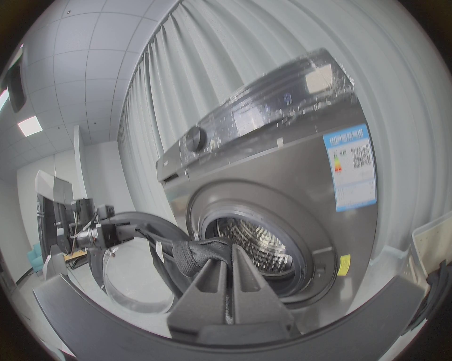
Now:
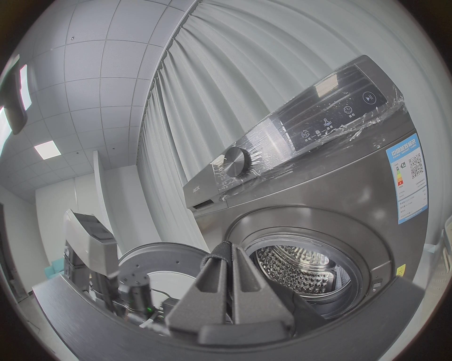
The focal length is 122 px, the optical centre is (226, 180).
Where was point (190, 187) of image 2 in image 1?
[161, 162]
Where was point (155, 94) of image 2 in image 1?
[143, 68]
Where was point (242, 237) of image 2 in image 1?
[201, 209]
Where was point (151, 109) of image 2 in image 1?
[137, 83]
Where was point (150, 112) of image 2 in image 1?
[135, 86]
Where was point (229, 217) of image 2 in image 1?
[190, 189]
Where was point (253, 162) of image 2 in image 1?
[208, 139]
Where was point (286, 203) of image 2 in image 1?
[232, 178]
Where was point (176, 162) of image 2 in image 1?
[156, 140]
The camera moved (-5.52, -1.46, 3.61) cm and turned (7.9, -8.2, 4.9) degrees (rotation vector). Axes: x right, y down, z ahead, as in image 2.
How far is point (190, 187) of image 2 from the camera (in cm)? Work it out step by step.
Same point in image 1: (161, 162)
Lens distortion: too large to triangulate
Depth ~ 40.8 cm
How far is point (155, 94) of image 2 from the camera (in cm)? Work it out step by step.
Same point in image 1: (143, 68)
Lens distortion: too large to triangulate
Depth ~ 149.5 cm
